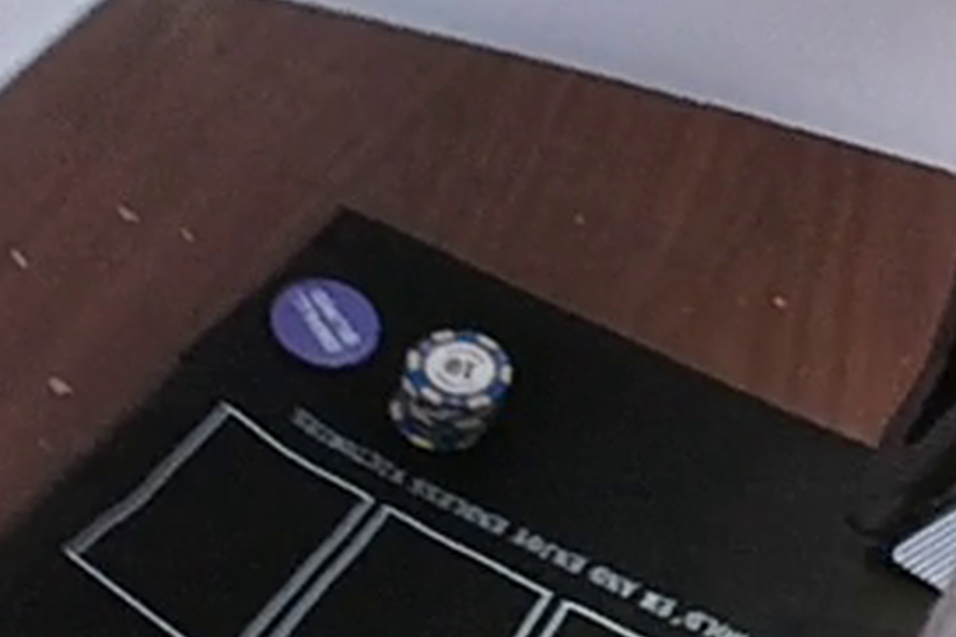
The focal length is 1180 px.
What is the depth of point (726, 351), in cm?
53.2
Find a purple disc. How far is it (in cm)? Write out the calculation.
Pixel: (323, 320)
Endpoints: (271, 325), (379, 325)
Size in pixels = 379 - 271 = 108 px
Real size: about 4.7 cm
Depth = focal length * real size / size in pixels = 1180 * 4.7 / 108 = 51.4 cm
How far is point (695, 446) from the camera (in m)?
0.479
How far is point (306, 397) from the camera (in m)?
0.464
